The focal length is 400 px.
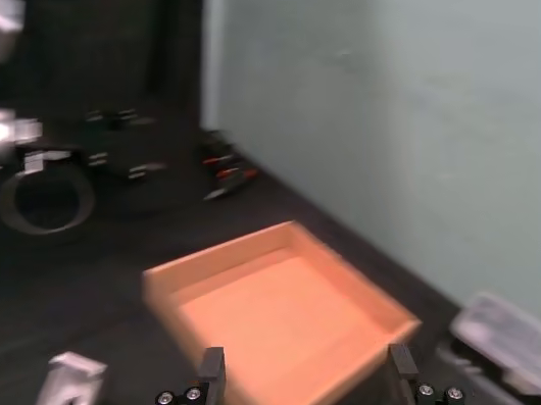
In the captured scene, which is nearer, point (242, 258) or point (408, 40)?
point (242, 258)

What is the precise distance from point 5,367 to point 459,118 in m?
0.721

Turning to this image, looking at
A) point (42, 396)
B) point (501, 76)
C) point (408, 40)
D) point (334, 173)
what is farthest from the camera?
point (334, 173)

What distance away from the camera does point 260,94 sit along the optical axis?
1.051 m

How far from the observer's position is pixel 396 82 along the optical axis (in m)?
0.772

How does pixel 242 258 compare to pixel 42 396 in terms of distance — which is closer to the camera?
pixel 42 396

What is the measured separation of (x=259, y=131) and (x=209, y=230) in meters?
0.599

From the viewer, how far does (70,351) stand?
0.347 meters

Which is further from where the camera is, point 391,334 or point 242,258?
point 242,258

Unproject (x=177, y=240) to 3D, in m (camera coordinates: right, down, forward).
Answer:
(-0.117, 0.048, 0.505)

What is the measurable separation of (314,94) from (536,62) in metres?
0.442

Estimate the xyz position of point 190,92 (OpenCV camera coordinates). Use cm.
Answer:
(-22.3, -30.7, 113.6)

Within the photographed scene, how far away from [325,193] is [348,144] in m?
0.141

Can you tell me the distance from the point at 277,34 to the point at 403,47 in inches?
13.34

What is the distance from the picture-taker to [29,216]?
485 mm

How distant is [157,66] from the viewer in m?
1.026

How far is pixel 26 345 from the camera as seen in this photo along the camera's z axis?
344mm

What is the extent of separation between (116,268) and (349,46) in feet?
2.119

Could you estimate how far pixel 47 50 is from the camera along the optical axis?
838 mm

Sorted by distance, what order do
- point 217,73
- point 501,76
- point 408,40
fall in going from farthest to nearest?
point 217,73 → point 408,40 → point 501,76

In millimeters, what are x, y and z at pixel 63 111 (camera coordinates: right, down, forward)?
(-414, -182, 813)

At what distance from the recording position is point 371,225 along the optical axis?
2.922ft

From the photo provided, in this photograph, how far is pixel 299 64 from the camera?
0.939m
